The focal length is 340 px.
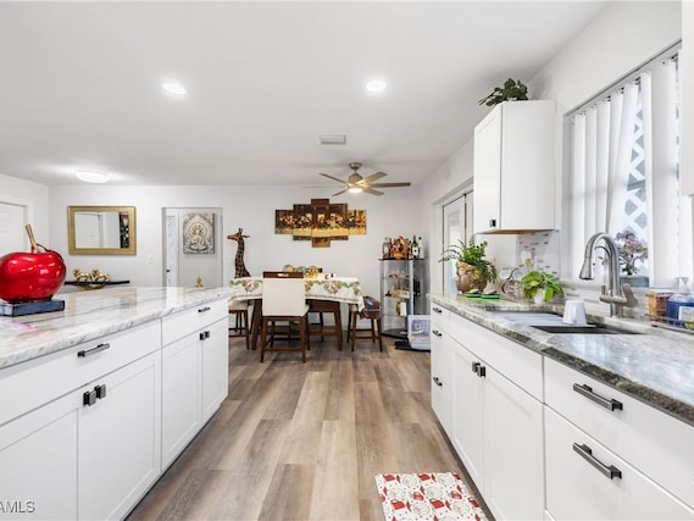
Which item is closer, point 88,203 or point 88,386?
point 88,386

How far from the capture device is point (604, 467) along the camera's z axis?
2.61 feet

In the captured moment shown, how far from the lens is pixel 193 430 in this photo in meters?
1.97

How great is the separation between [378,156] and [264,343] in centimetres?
249

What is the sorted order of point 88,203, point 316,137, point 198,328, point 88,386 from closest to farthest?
point 88,386
point 198,328
point 316,137
point 88,203

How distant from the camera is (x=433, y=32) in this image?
1782mm

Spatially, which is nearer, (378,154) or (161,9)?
(161,9)

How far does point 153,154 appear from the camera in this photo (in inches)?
150

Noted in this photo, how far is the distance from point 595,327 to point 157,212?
19.1 feet

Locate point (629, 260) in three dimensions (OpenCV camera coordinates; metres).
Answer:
(1.30, 0.00, 1.60)

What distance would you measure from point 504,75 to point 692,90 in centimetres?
142

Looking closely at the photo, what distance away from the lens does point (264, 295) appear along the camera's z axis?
3.87m

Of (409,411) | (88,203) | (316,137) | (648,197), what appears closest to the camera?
(648,197)

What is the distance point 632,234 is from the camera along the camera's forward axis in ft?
5.24

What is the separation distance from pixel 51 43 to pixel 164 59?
1.84 feet

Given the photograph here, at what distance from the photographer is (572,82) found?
1880 mm

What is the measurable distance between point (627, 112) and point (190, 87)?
2.55 metres

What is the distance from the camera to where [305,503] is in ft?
5.15

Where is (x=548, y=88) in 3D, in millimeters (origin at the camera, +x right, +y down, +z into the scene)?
(1218, -1045, 2093)

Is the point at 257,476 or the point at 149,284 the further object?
the point at 149,284

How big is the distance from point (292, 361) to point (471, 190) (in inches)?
107

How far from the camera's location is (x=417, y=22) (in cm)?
171

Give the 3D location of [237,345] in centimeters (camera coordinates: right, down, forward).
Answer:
(-147, 113, 448)
